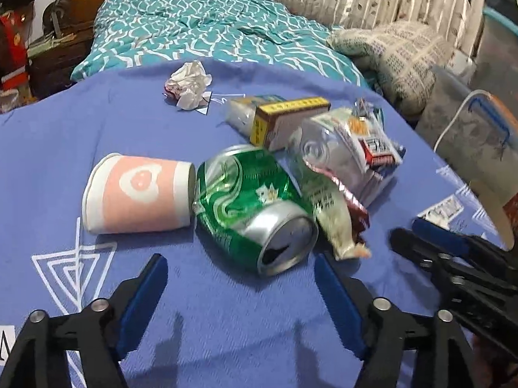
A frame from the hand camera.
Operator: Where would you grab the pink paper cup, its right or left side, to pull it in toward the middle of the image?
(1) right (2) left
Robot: (1) right
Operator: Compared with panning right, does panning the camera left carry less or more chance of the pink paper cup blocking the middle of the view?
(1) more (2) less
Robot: (1) more
